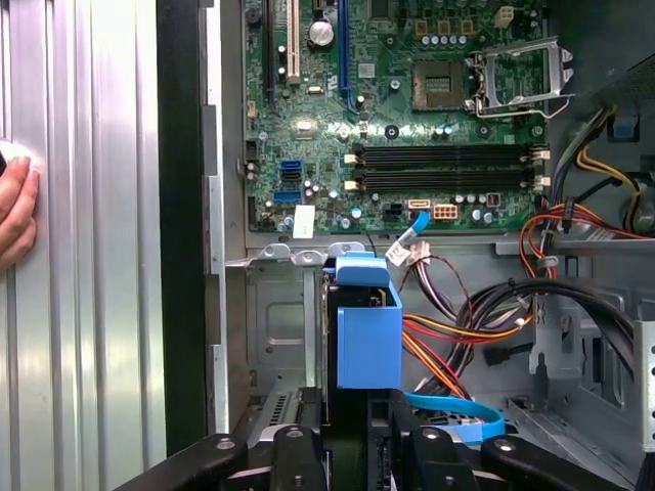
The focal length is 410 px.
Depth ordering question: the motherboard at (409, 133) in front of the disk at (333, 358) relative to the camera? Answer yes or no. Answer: no
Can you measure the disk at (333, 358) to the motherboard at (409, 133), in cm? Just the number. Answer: 24.7
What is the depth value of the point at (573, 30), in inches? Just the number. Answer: 11.8
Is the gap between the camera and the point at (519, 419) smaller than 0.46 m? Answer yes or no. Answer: yes
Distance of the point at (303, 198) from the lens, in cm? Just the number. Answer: 33.0
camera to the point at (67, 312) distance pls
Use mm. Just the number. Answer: 356
